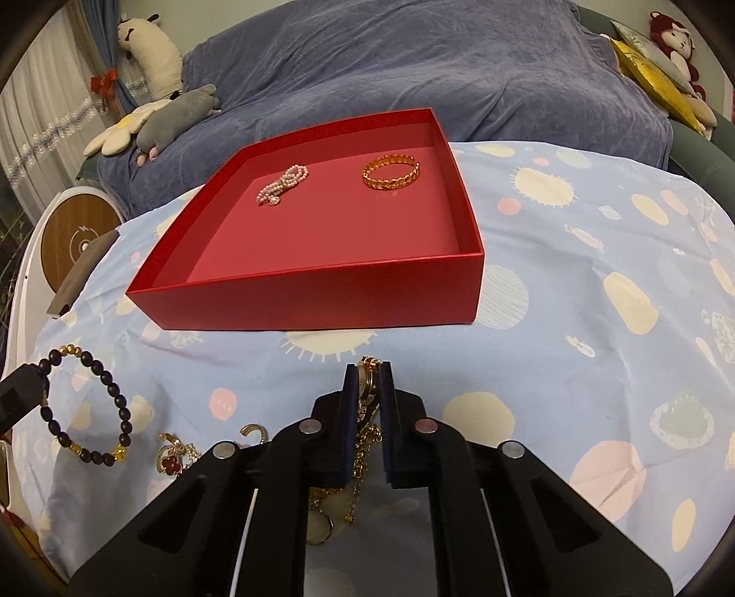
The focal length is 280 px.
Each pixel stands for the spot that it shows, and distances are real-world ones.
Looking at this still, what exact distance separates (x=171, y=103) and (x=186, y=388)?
132.8 centimetres

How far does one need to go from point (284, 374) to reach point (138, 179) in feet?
4.000

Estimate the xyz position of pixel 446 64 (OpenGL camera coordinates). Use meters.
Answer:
(0.266, 0.790, -0.685)

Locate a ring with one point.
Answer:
(321, 528)

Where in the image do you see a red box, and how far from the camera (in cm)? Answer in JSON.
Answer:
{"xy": [321, 294], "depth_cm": 13.3}

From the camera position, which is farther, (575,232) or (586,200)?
(586,200)

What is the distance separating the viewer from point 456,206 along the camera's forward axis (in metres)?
0.171

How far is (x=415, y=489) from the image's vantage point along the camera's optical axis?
0.334 feet

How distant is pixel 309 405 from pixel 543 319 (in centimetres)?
13.7

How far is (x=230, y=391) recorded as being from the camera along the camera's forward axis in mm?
145

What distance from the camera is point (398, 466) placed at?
0.212 ft

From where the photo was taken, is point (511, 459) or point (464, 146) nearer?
point (511, 459)

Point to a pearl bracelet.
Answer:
[282, 183]

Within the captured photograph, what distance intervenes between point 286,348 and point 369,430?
0.068 metres

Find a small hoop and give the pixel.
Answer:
(251,428)

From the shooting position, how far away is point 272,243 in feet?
0.751

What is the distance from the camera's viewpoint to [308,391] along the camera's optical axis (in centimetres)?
14.0

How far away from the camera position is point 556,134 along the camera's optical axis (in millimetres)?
543

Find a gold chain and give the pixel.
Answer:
(356,477)

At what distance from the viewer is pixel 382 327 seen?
6.02 inches

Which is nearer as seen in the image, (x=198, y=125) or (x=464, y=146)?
(x=464, y=146)

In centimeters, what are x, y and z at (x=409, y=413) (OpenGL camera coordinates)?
(1.4, -3.7, -8.6)

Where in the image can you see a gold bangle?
[391, 172]
